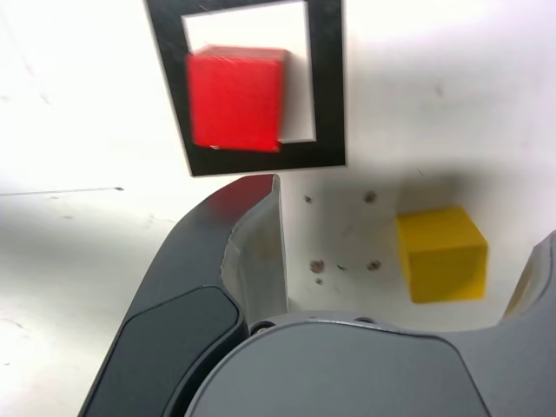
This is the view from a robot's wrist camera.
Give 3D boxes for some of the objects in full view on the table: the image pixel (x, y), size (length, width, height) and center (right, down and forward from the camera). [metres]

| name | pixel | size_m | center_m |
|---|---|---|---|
| red cube | [236, 93] | [0.041, 0.041, 0.042] | [-0.017, -0.057, 0.166] |
| yellow cube | [443, 254] | [0.042, 0.037, 0.042] | [0.094, 0.026, 0.204] |

